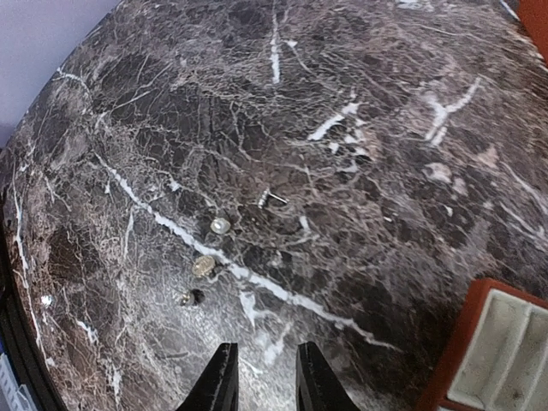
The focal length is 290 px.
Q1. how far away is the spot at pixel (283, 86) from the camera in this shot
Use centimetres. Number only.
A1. 19

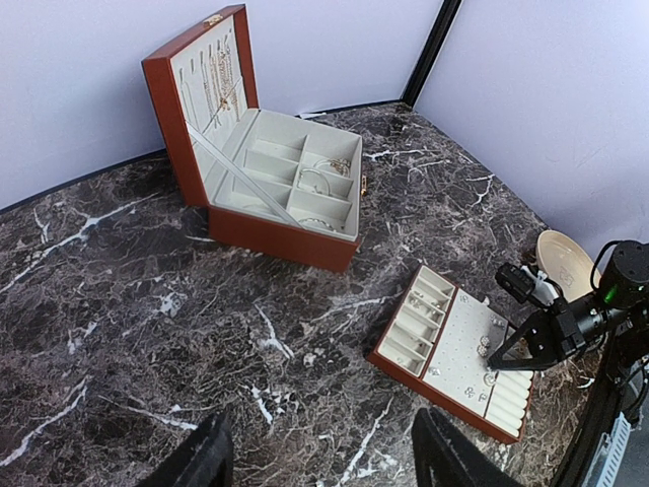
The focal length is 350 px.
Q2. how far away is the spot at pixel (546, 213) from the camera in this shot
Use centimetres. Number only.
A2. 71

